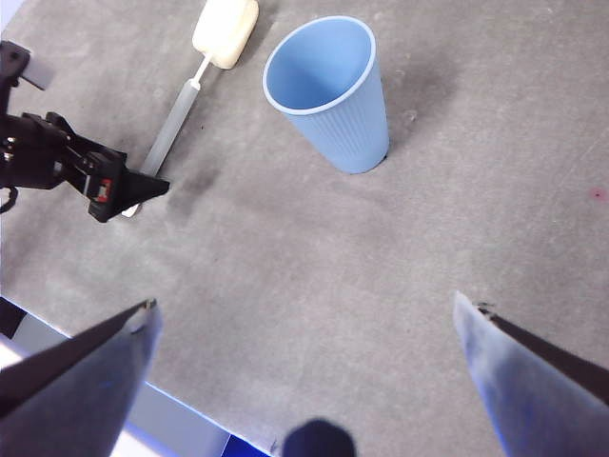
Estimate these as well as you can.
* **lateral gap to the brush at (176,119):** left by 15.0 centimetres
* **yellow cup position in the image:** no yellow cup in this image
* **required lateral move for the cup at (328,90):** right
